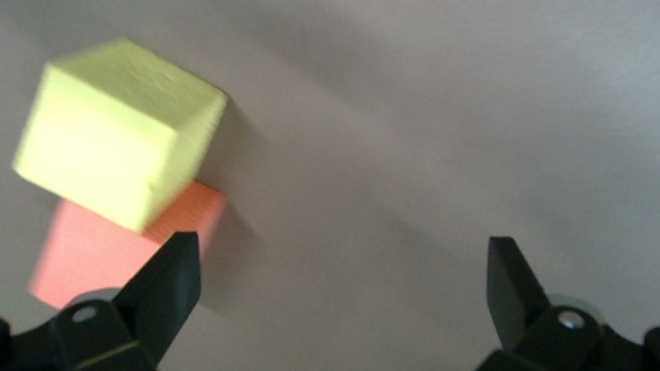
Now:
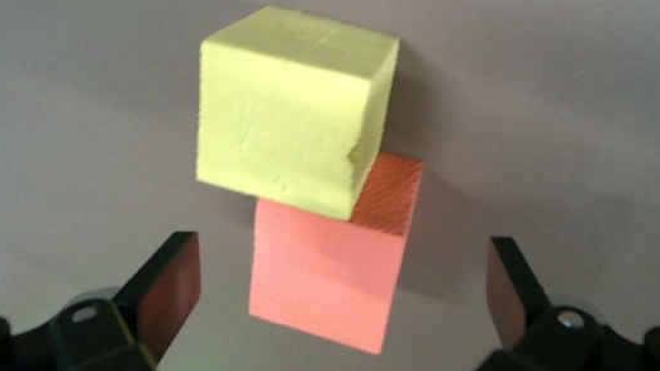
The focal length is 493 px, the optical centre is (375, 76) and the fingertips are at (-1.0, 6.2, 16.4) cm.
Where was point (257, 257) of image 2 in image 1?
[49, 246]
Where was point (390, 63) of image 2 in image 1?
[210, 114]
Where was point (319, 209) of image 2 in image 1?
[116, 220]
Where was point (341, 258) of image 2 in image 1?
[125, 262]
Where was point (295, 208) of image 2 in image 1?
[96, 214]
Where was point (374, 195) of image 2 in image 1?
[173, 216]
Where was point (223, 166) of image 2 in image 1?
[41, 168]
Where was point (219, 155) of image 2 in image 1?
[39, 158]
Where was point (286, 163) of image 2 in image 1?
[95, 178]
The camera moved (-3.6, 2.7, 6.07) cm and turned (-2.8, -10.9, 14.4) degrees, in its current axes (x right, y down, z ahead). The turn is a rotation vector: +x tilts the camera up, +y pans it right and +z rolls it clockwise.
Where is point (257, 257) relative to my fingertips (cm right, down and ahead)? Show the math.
In image 1: (49, 246)
Lens distortion: small
With the camera's turn undone = (49, 246) rotated by (2.8, 10.9, -14.4) degrees = (216, 262)
Parallax in x = 216 - 257 = -41 px
Pixels from centre = 216 - 375 = -159 px
Depth = (focal length · move right - pixels from centre · move ahead) / parallax = (493 · (-3.6) - (-159) · 6.07) / (-41) = (-1774.8 - (-965.13)) / (-41) = -809.67 / (-41) = 19.7 cm
Right of the camera = (x - centre x) · depth / focal length = (257 - 375) · 19.7 / 493 = -4.7 cm
Down from the camera = (y - centre y) · depth / focal length = (257 - 76) · 19.7 / 493 = 7.2 cm
From the fingertips = (right, down, depth) - fingertips = (-4.7, 7.2, 19.7) - (-1.0, 6.2, 16.4) = (-3.7, 1.0, 3.3) cm
Between the fingers? no
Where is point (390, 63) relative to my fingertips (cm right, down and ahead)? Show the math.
In image 1: (210, 114)
Lens distortion: small
With the camera's turn undone = (210, 114) rotated by (2.8, 10.9, -14.4) degrees = (320, 116)
Parallax in x = 320 - 390 = -70 px
Pixels from centre = 320 - 375 = -55 px
Depth = (focal length · move right - pixels from centre · move ahead) / parallax = (493 · (-3.6) - (-55) · 6.07) / (-70) = (-1774.8 - (-333.85)) / (-70) = -1440.95 / (-70) = 20.6 cm
Right of the camera = (x - centre x) · depth / focal length = (390 - 375) · 20.6 / 493 = 0.6 cm
Down from the camera = (y - centre y) · depth / focal length = (63 - 76) · 20.6 / 493 = -0.5 cm
From the fingertips = (right, down, depth) - fingertips = (0.6, -0.5, 20.6) - (-1.0, 6.2, 16.4) = (1.6, -6.7, 4.2) cm
Between the fingers? no
